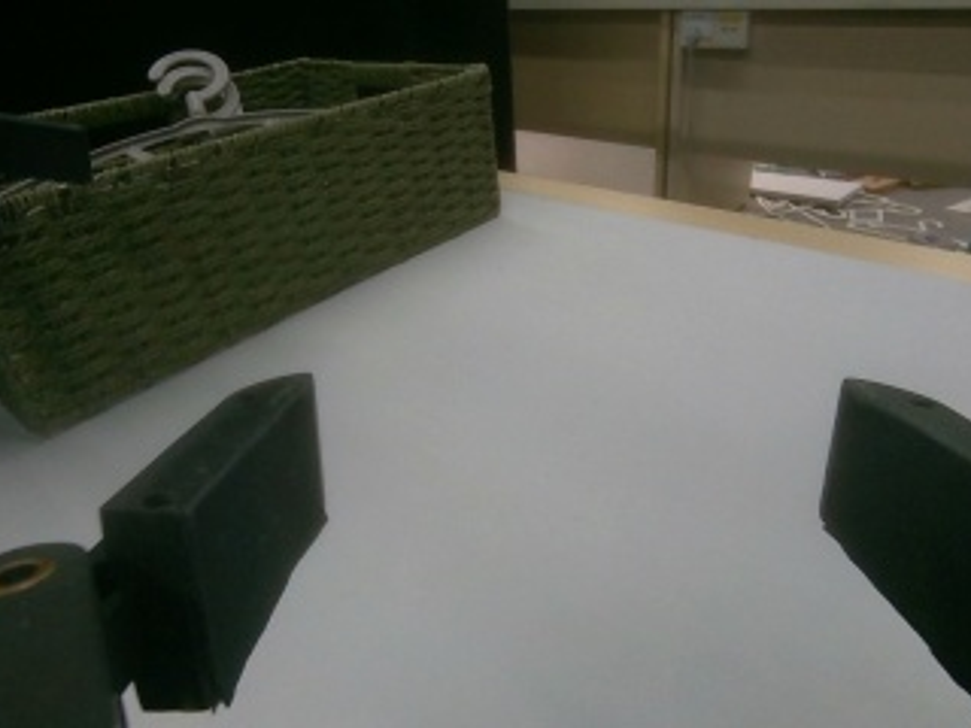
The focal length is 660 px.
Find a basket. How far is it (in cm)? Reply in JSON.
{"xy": [153, 262], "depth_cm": 36.2}
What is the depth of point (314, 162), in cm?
42.1
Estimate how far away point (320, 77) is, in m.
0.64
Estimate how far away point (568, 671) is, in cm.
21.4
